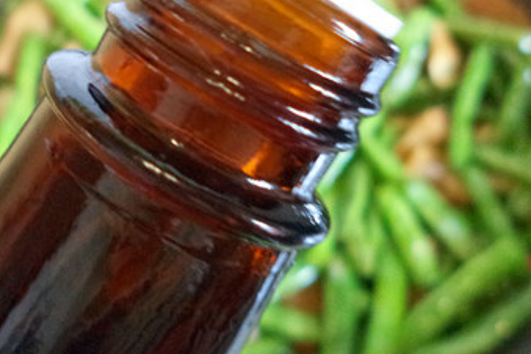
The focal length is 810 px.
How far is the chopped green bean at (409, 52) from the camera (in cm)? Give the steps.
Edges: (422, 6), (393, 110)
Real span: about 2.9 cm
Span in pixels = sqrt((422 - 393)^2 + (110 - 6)^2) = 108 px
Distance from the camera = focal length * real span / span in pixels = 810 * 2.9 / 108 = 21.8 cm
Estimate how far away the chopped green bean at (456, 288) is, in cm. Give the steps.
Edges: (400, 340), (525, 250)
Real span: about 3.5 cm
Span in pixels = sqrt((525 - 400)^2 + (340 - 250)^2) = 154 px
Distance from the camera = focal length * real span / span in pixels = 810 * 3.5 / 154 = 18.4 cm
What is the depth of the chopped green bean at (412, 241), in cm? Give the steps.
Edges: (385, 184), (434, 284)
Real span: about 2.6 cm
Span in pixels = sqrt((434 - 385)^2 + (284 - 184)^2) = 111 px
Distance from the camera = focal length * real span / span in pixels = 810 * 2.6 / 111 = 19.0 cm
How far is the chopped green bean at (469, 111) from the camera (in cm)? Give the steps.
Edges: (485, 42), (452, 164)
Real span: about 3.3 cm
Span in pixels = sqrt((485 - 452)^2 + (164 - 42)^2) = 126 px
Distance from the camera = focal length * real span / span in pixels = 810 * 3.3 / 126 = 21.2 cm
